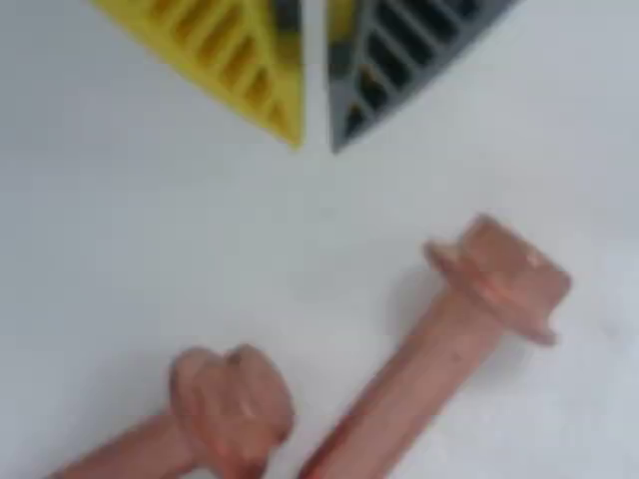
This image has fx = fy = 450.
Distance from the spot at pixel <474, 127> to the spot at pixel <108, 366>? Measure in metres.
About 0.154 m
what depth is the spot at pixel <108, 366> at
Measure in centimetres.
About 15.3 cm
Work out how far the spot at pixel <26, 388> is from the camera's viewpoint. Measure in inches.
About 6.0 in
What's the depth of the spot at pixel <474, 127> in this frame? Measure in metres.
About 0.166 m
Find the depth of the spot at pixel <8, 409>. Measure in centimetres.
About 15.1 cm
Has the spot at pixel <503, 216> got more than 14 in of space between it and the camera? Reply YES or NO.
NO
